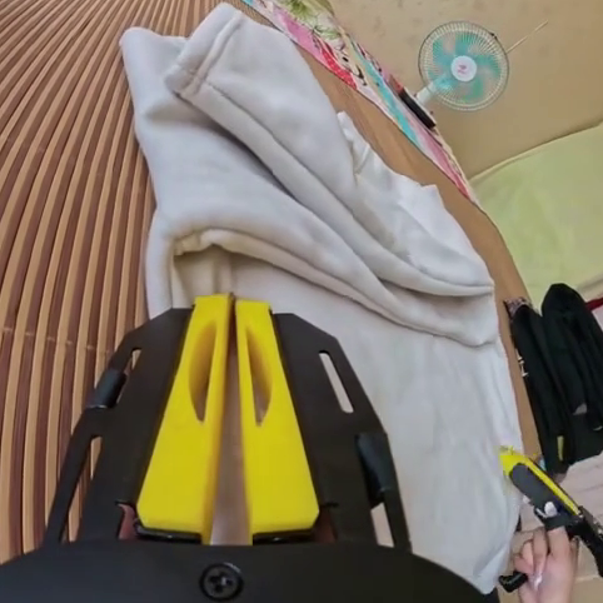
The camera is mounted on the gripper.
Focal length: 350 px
Please give distance of the point at (x=269, y=457) from the point at (x=312, y=476). [millimeters] No need to be exact.
10 millimetres.
what is distance of the point at (x=269, y=457) to the camera
A. 41 millimetres
B. 73 millimetres
B. 73 millimetres
What's the depth to the point at (x=312, y=476)?
A. 70 millimetres
B. 107 millimetres
A. 70 millimetres
What's the distance from my viewpoint to the point at (x=434, y=59)?
A. 2561 millimetres
B. 584 millimetres
C. 1223 millimetres
D. 279 millimetres
C. 1223 millimetres
The point at (x=14, y=59) further away than the point at (x=150, y=14)?
A. No
B. Yes
A. No
Check the photo: how much farther is the point at (x=531, y=248) than the point at (x=498, y=244)?
A. 723 millimetres
B. 352 millimetres
C. 505 millimetres
A. 723 millimetres
